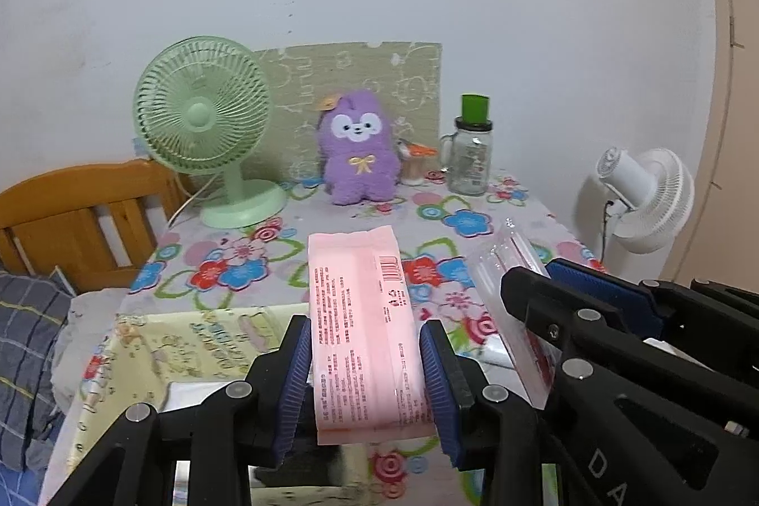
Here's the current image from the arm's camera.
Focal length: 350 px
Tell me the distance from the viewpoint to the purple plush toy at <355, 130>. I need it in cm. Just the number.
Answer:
60.6
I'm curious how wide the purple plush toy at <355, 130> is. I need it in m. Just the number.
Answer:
0.133
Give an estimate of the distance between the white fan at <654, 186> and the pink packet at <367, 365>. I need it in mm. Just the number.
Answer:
892
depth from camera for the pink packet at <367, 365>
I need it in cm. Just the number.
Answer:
11.5
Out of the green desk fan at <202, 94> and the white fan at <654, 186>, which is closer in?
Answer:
green desk fan
